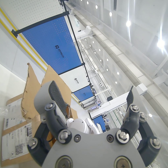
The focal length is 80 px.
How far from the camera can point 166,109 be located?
5195 mm

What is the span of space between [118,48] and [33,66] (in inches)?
361.94

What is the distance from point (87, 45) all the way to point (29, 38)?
10678 mm

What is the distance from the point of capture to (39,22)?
1.643m

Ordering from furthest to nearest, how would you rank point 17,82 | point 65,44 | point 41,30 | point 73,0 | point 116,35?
point 73,0 > point 116,35 > point 65,44 > point 41,30 > point 17,82

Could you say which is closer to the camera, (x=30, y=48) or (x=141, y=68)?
(x=30, y=48)

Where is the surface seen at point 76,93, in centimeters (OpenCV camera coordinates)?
(-36.4, 49.7, 422.1)

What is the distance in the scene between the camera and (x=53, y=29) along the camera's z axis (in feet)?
5.869

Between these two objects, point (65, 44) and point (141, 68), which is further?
point (141, 68)

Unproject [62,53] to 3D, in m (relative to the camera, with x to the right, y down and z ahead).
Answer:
(-0.604, -0.883, 2.284)

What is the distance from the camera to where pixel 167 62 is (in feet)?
15.492

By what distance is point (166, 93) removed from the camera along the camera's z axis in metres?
5.635

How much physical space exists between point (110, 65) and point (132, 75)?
112.91 inches

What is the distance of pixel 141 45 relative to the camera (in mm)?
6174

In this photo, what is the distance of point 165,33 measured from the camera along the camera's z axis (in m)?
3.971

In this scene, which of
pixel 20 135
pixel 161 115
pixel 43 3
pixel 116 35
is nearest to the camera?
pixel 20 135

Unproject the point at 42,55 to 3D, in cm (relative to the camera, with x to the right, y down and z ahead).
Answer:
(-112.4, -76.6, 220.7)

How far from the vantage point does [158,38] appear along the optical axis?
4607 mm

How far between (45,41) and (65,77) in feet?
4.507

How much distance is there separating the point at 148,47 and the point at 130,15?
3168mm

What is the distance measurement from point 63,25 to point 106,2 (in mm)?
9288

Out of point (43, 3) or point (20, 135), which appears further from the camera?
point (43, 3)

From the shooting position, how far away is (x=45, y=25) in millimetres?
1700
